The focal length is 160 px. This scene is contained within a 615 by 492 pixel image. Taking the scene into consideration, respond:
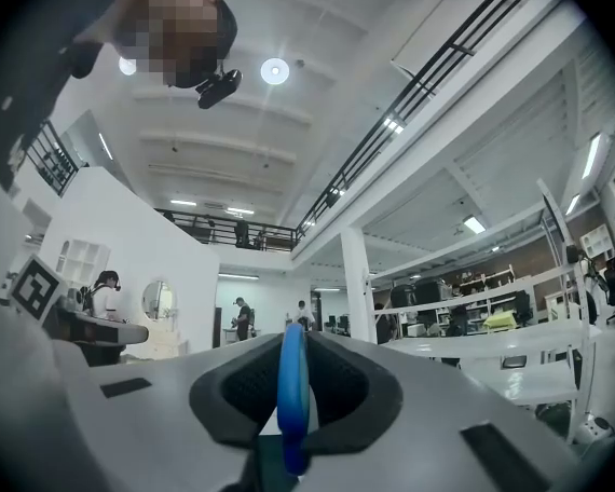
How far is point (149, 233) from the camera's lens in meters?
1.971

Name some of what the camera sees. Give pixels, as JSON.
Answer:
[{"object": "blue handle", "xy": [292, 393]}]

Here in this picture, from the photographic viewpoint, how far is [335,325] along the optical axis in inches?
243.69

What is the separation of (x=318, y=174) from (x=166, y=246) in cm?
573.4

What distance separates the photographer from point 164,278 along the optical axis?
1.881m

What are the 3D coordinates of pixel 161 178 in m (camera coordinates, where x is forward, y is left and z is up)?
(5.103, 6.116, 2.900)

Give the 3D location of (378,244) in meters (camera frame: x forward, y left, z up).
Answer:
(3.260, -1.475, 0.038)

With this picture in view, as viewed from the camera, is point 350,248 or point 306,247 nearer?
point 350,248

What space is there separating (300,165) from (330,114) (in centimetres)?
194.4

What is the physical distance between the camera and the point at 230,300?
4571 millimetres

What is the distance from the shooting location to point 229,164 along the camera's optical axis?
208.65 inches

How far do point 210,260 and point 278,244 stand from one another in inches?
100.34

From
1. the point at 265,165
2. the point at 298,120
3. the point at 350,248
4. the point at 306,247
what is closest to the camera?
the point at 350,248

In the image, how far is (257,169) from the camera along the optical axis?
570.7cm

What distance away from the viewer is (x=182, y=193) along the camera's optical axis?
6.143 meters

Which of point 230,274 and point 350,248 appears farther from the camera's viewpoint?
point 230,274

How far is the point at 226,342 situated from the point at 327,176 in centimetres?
676.7

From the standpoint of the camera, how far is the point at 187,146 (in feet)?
13.988
